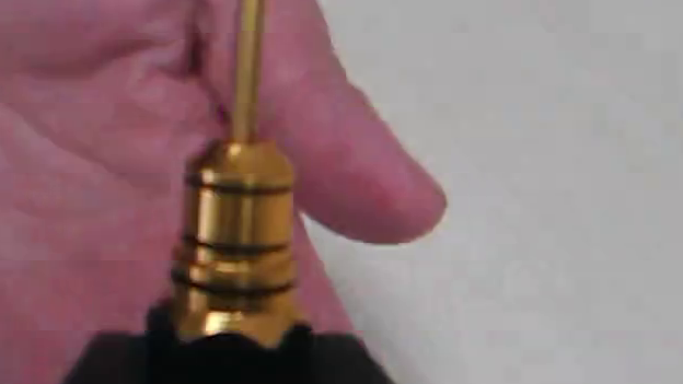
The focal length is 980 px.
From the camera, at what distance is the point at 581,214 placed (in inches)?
11.82

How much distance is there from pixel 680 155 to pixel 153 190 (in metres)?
0.201

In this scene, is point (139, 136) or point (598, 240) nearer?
point (139, 136)

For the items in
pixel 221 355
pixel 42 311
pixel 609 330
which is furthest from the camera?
pixel 609 330

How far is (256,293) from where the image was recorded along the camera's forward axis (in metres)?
0.103

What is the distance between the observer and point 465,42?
32.4 centimetres

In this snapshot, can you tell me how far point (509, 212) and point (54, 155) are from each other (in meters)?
0.179

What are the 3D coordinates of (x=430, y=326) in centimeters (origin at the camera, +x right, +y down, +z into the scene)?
(2.5, 3.9, 29.1)

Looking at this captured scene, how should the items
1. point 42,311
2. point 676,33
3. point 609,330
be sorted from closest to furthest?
point 42,311
point 609,330
point 676,33

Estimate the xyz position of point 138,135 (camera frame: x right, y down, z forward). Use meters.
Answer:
(-0.031, -0.009, 0.149)

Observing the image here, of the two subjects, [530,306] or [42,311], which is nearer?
[42,311]

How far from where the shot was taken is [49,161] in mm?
150

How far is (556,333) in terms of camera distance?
28.8 centimetres

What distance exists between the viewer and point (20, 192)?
149 millimetres

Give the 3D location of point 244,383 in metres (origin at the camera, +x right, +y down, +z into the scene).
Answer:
(-0.010, 0.020, 0.102)

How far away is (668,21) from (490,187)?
0.077 meters

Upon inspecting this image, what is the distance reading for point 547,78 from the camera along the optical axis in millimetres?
317

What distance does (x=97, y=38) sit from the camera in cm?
14.5

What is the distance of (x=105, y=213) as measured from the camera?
5.87 inches

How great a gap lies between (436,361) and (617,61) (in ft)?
0.361

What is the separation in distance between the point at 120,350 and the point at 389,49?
23.2 centimetres

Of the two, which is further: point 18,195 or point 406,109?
point 406,109

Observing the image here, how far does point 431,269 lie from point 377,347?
0.029m
